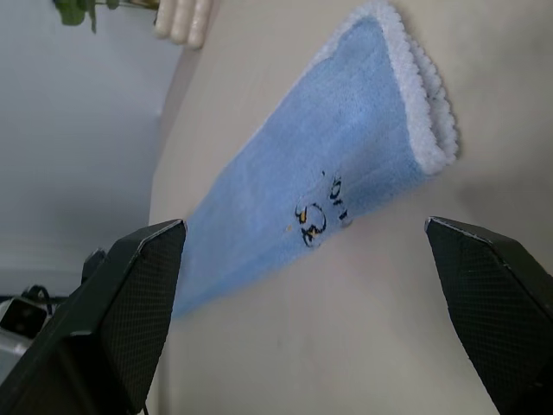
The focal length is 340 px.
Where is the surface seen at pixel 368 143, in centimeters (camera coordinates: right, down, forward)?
(4.2, -2.9, 15.4)

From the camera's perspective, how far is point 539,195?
10.0 centimetres

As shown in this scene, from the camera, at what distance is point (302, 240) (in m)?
0.202

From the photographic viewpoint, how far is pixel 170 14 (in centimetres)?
55.4

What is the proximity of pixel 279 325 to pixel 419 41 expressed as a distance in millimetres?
174

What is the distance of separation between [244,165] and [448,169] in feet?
0.630

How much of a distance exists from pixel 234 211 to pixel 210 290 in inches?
3.21

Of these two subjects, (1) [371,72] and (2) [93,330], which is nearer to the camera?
(2) [93,330]

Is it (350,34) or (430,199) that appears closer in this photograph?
(430,199)

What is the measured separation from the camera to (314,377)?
18.1cm

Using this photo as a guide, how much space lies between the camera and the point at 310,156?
0.203 metres

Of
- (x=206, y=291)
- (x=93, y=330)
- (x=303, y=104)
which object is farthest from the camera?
(x=206, y=291)

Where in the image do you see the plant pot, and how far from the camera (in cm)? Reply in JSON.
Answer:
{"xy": [186, 18], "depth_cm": 56.2}

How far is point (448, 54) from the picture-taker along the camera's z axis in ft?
0.427

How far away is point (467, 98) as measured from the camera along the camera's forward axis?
0.122 meters

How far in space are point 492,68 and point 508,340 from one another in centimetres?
9.4

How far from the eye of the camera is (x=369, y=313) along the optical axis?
0.489 ft

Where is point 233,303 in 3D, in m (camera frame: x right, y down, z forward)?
(-0.035, 0.081, 0.290)
